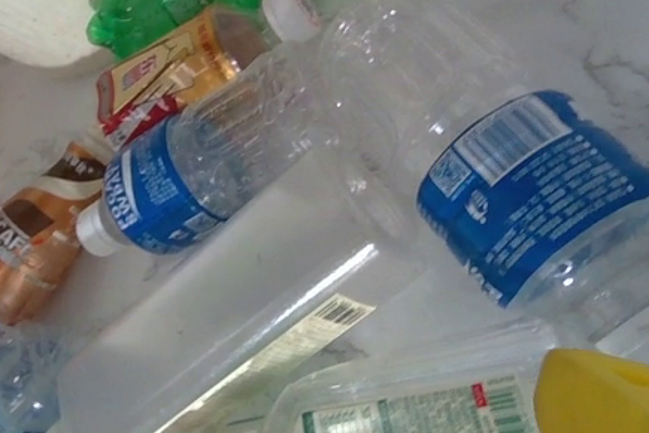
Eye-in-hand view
Operator: If the arm must stay on the far side of the brown bottle @ column 14, row 265 from the Pocari bottle @ column 442, row 135, which side of the brown bottle @ column 14, row 265 should it be on, right or left?
Robot: left
Operator: Moving the brown bottle @ column 14, row 265 the least distance sideways to touch a side border, which border, left or right, would it touch?
Robot: left
Operator: Once the picture is rotated 180 degrees, which would have the smaller top-origin y pixel value, the brown bottle @ column 14, row 265 or the Pocari bottle @ column 442, row 135?
Robot: the brown bottle
Operator: If y counts upward from the bottom of the image, does max(y of the brown bottle @ column 14, row 265, y of the Pocari bottle @ column 442, row 135) equal the y of the brown bottle @ column 14, row 265?
Robot: no
Operator: Starting at the middle of the photo, does the path to the Pocari bottle @ column 442, row 135 head away from or towards the left border?
Robot: away from
Operator: First claim: the Pocari bottle @ column 442, row 135 is nearer the camera than the brown bottle @ column 14, row 265. Second claim: the brown bottle @ column 14, row 265 is nearer the camera than the Pocari bottle @ column 442, row 135. Which is true, the first claim or the second claim?
Robot: the first claim
